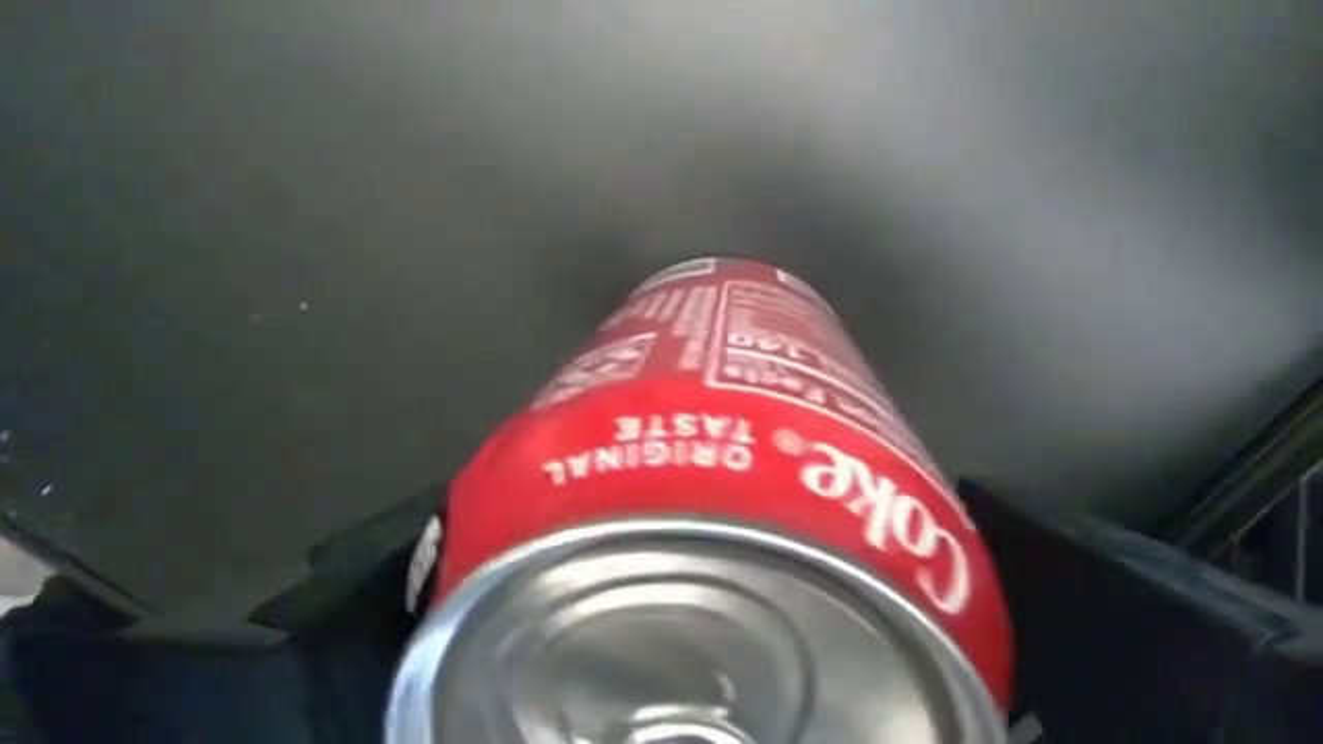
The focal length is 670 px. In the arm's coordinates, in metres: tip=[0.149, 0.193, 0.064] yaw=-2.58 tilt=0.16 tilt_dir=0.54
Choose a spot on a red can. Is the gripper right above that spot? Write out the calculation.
Red can: pixel (714, 416)
Spot straight below the gripper: (748, 363)
Gap right in the image: about 0.000 m
Gap up in the image: about 0.027 m (measured parallel to the ground, though from here the point appears below the landing spot)
Image right, in the arm's axes = (cos(yaw), sin(yaw)) = (cos(-2.58), sin(-2.58)) = (-0.846, -0.533)
Image up, in the arm's axes = (-sin(yaw), cos(yaw)) = (0.533, -0.846)
Move = gap right * image right + gap up * image up = 0.000 * (-0.846, -0.533) + 0.027 * (0.533, -0.846) = (0.014, -0.023) m
Goal = tip + move = (0.149, 0.193) + (0.014, -0.023) = (0.163, 0.170) m
Length of the move = sqrt(0.014^2 + (-0.023)^2) = 0.027 m
Lined up (within 0.02 m)? 0.027 >= 0.02, so no
